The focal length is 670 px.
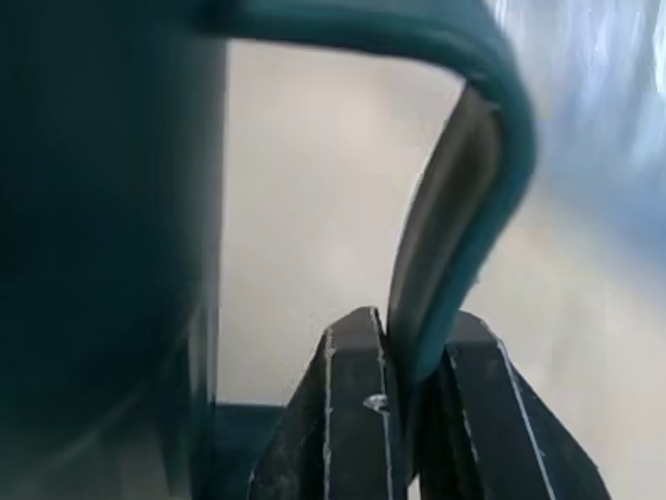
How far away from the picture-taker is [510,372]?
0.072 metres

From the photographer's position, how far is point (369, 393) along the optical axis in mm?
69

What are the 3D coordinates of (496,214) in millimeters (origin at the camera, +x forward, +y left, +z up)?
(62, -15, 3)

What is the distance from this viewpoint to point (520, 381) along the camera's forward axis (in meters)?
0.072

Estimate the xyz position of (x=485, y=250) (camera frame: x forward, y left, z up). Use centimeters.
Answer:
(6.5, -1.5, 0.0)

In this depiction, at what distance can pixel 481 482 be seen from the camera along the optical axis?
0.061 m

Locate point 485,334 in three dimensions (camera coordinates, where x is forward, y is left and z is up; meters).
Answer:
(0.077, -0.018, -0.010)

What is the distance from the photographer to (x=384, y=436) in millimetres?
65

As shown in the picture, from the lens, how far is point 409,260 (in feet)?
0.246

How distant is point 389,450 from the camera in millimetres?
64

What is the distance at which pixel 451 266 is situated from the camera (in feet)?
0.219

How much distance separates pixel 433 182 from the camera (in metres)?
0.072
